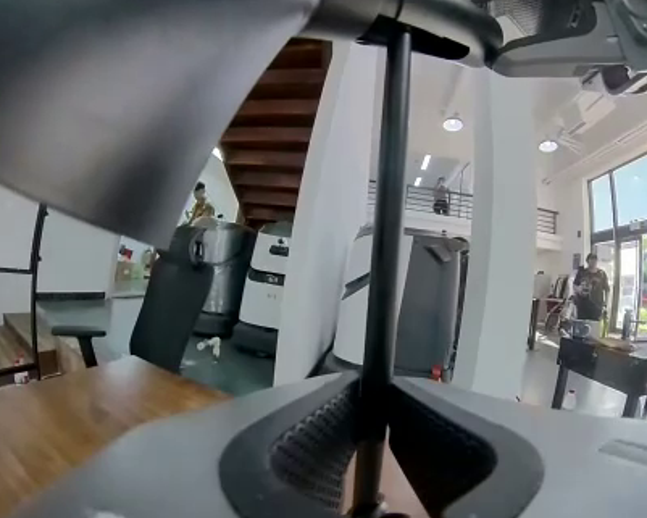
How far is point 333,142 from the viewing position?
1310mm

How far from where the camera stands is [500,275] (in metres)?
0.79

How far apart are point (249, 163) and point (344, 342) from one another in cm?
225.0

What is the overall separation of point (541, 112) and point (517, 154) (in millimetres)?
6615

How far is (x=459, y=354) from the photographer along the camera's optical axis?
98.5 cm

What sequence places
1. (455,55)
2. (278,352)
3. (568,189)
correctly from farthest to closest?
(568,189) > (278,352) > (455,55)

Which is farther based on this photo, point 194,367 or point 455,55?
point 194,367

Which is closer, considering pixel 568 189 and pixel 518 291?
pixel 518 291

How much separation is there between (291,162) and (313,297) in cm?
179.4

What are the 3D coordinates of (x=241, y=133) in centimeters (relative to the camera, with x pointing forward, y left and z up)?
(250.2, 93.3, 135.1)

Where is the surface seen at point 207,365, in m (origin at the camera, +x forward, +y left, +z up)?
(1.706, 0.880, -0.775)

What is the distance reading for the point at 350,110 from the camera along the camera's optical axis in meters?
1.66

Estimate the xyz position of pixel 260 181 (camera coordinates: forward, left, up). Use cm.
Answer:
(293.9, 78.4, 93.6)

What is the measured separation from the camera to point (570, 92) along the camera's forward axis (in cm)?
310.0

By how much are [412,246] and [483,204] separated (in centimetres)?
47.6

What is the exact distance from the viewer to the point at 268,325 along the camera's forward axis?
2.00 meters

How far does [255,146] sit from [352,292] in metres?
2.12

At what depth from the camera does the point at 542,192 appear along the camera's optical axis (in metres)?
5.74

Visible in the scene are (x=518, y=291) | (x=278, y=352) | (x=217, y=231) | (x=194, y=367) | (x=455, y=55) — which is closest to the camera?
(x=455, y=55)

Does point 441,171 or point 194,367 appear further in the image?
point 441,171

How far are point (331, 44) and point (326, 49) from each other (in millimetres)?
64

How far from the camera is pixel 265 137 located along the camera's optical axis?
243.0 cm

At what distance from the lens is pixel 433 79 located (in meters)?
4.55
